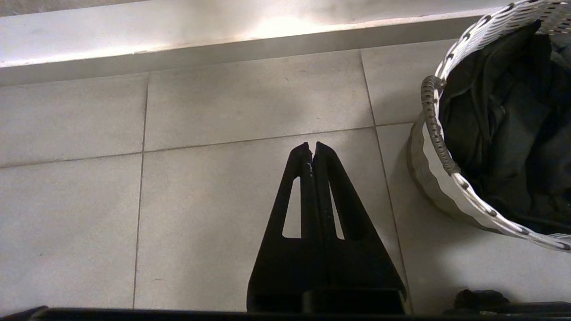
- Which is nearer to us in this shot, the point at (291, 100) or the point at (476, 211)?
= point at (476, 211)
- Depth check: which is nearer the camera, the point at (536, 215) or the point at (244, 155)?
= point at (536, 215)
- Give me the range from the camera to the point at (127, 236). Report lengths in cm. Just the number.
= 69.8
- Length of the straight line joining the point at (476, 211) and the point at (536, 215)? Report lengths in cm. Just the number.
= 9.0
